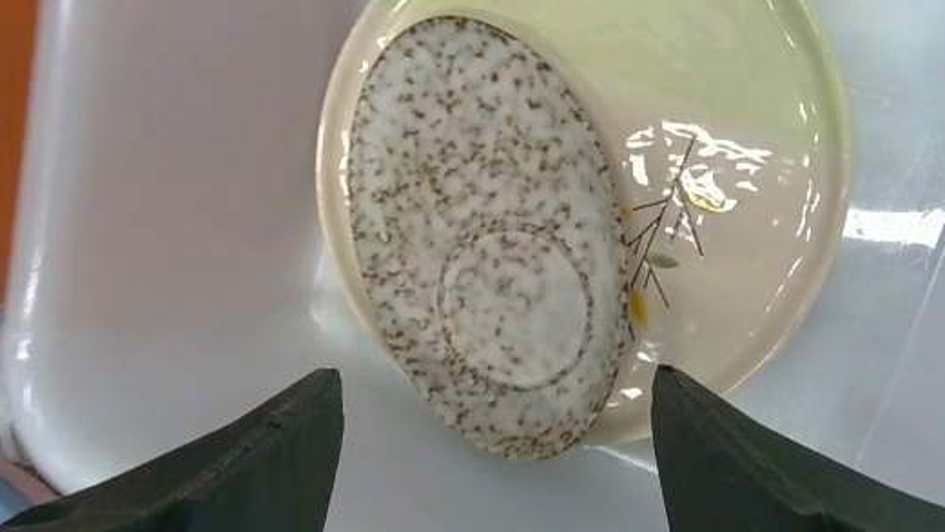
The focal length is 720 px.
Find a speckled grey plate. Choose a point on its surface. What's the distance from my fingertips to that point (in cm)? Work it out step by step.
Where the fingertips would meet: at (496, 384), depth: about 14.9 cm
Speckled grey plate: at (485, 211), depth: about 28.5 cm
Forward = object depth - fingertip depth = 28.5 - 14.9 = 13.6 cm
Right of the fingertips: about -0.6 cm
Down from the fingertips: about -5.2 cm
Total distance = sqrt(forward^2 + right^2 + down^2) = sqrt(13.6^2 + (-0.6)^2 + (-5.2)^2) = 14.6 cm
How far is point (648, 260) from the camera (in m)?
0.269
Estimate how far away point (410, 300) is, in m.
0.302
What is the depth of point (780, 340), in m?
0.251
